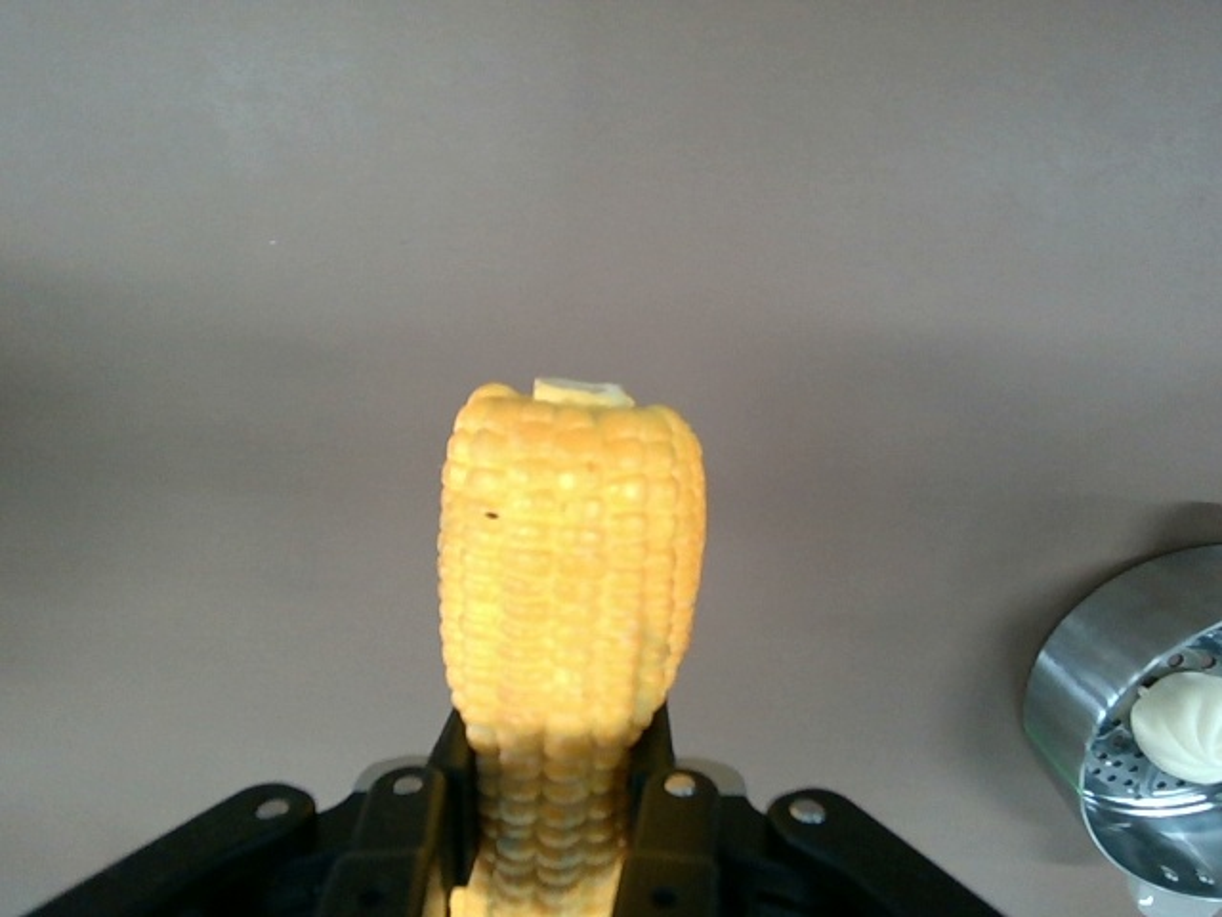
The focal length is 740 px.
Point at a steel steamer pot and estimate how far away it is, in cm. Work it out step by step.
Pixel: (1137, 736)
Edge pixels: (1122, 574), (1122, 870)
Apparent size = 870 − 574 = 296 px
Actual size ≈ 21.2 cm
Depth = focal length × actual size / apparent size = 740 × 21.2 / 296 = 53.0 cm
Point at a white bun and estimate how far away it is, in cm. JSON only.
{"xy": [1179, 723], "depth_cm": 51.2}
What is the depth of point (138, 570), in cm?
53.2
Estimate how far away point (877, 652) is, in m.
0.540
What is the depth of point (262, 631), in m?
0.547
